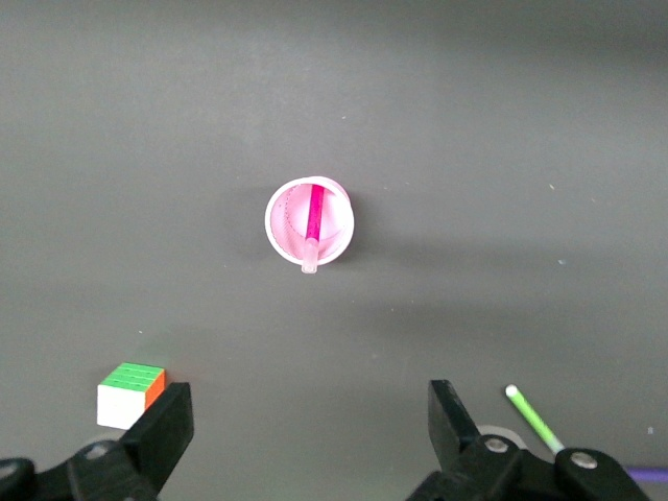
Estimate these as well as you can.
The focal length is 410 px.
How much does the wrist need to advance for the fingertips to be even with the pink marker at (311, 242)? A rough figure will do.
28 cm
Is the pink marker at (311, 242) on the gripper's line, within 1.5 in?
no
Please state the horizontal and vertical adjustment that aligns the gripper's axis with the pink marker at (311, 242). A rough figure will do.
2 cm to the left, 5 cm up
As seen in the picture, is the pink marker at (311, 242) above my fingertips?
yes
